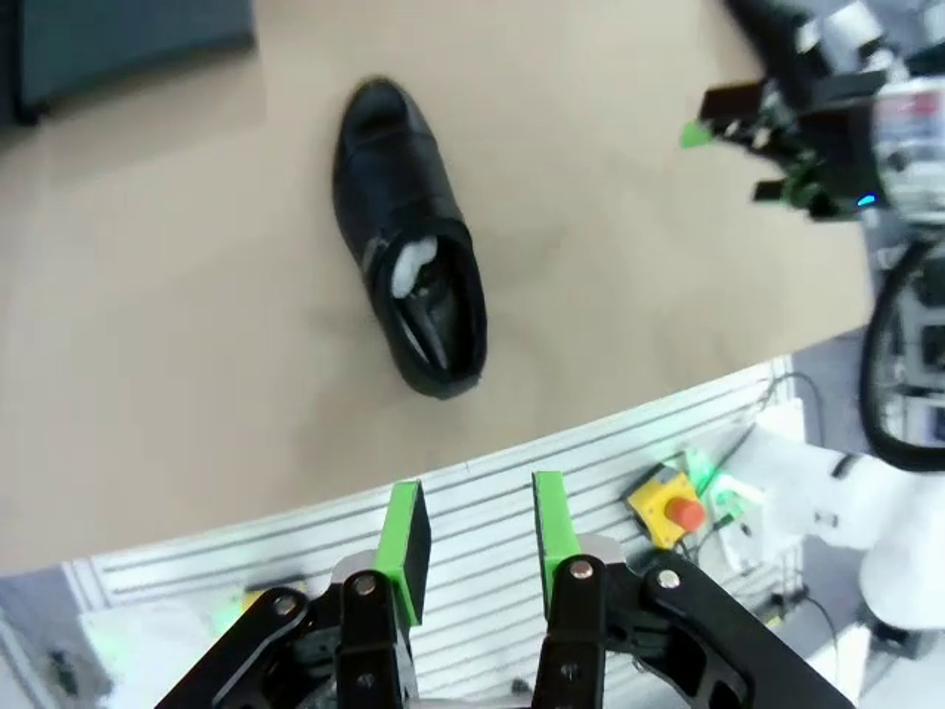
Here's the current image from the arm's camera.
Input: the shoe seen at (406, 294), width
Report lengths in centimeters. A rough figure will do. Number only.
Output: 9
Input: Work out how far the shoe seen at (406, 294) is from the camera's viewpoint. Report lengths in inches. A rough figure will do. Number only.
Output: 15
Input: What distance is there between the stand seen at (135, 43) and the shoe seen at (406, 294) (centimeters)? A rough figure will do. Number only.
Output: 31
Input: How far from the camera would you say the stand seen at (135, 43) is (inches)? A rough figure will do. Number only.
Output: 12
